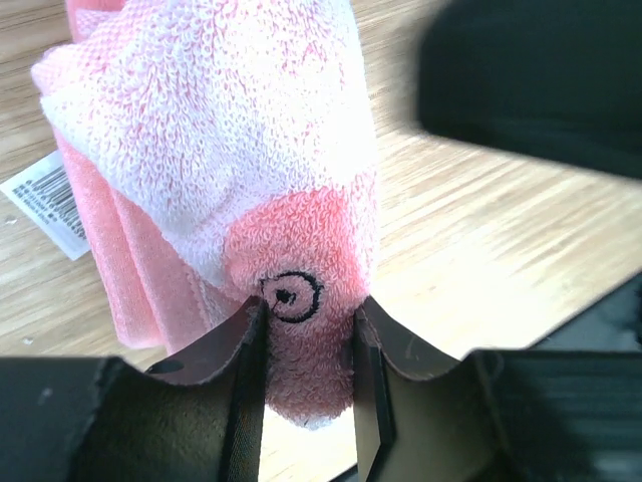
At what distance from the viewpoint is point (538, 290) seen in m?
0.25

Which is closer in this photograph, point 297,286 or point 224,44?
point 224,44

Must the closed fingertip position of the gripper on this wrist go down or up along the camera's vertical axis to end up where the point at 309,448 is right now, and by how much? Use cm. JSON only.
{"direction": "down", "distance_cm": 9.0}

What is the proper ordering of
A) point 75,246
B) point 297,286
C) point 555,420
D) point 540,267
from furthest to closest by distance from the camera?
point 540,267 > point 75,246 > point 297,286 > point 555,420

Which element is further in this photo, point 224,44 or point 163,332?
point 163,332

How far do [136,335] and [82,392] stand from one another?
0.11 metres

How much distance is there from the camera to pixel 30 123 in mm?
115

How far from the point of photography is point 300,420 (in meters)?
0.12

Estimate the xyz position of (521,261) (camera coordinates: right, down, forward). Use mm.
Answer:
(117, 11, 231)

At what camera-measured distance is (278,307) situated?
0.11 meters

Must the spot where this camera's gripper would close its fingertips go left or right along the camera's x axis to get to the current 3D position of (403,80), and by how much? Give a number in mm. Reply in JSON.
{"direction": "right", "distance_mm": 37}

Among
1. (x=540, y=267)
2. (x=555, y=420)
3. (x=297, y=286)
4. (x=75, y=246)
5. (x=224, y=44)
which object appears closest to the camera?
(x=555, y=420)

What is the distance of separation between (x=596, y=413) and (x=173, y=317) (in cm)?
12.3

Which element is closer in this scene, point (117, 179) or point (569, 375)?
point (569, 375)

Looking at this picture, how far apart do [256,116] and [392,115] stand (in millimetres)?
92

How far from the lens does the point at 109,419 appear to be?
0.103ft

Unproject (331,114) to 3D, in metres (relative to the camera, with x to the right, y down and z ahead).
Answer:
(0.002, -0.031, 0.095)

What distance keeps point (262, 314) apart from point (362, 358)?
0.123 ft

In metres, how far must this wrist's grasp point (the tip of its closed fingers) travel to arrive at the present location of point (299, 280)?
0.04

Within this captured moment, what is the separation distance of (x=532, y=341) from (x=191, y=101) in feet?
0.87

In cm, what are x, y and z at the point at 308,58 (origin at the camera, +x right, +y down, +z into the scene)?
(-0.3, -4.2, 8.9)

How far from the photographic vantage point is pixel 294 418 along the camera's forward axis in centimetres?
12.2

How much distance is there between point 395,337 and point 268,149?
0.05 meters

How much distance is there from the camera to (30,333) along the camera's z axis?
13.3 centimetres

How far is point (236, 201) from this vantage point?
0.325ft

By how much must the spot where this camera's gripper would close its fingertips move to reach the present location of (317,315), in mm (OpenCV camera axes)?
(2, 2, -38)

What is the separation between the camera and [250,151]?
92 mm
